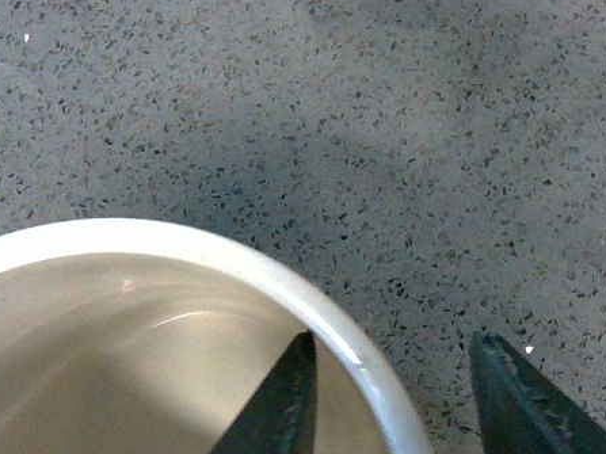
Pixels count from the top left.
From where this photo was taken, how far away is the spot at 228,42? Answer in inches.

7.4 inches

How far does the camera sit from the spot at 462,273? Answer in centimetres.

16.5 centimetres

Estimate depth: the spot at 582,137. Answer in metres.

0.173 metres

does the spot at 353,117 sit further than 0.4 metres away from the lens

no

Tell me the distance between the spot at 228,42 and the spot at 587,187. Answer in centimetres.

13.0 centimetres

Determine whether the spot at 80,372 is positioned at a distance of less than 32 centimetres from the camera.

yes

